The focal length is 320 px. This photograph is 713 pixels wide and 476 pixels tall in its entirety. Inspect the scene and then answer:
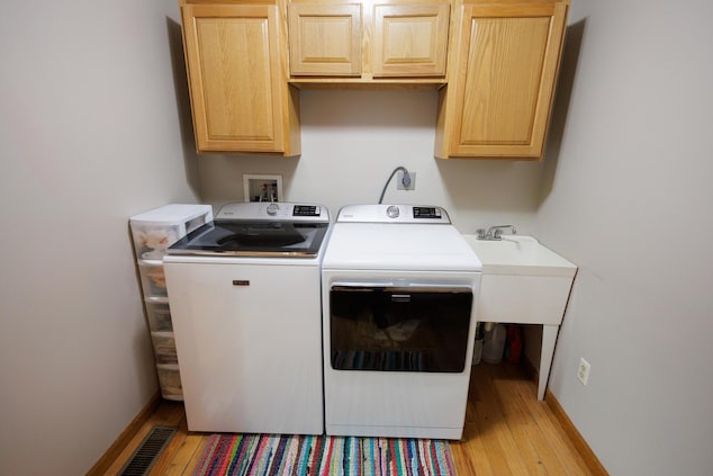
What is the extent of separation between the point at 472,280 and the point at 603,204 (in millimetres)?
687

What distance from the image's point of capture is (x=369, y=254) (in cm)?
129

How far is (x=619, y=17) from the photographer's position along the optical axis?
1269 mm

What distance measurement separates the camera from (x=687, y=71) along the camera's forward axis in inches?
39.2

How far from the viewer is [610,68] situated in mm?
1317

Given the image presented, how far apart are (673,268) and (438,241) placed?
2.60ft

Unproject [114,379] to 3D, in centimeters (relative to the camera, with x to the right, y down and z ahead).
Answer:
(-104, 61, 137)

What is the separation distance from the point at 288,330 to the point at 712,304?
1.38 m

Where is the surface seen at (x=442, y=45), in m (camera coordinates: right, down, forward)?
(0.39, -0.88, 1.45)

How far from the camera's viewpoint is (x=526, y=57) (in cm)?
142

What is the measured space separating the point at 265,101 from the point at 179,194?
0.72 m

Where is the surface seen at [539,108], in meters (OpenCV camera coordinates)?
(0.85, -0.60, 1.48)

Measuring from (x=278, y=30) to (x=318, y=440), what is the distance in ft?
6.25

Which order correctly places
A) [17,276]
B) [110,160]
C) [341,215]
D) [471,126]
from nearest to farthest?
[17,276] < [110,160] < [471,126] < [341,215]

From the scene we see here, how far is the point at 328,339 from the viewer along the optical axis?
4.37 feet

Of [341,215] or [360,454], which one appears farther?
[341,215]

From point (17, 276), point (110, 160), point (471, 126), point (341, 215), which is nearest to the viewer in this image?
point (17, 276)

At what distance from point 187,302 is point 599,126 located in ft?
6.23

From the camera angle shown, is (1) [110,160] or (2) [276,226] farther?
(2) [276,226]

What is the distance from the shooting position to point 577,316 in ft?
4.92

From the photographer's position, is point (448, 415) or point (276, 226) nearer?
point (448, 415)

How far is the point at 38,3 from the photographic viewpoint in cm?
101

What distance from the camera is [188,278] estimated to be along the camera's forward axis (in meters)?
1.27
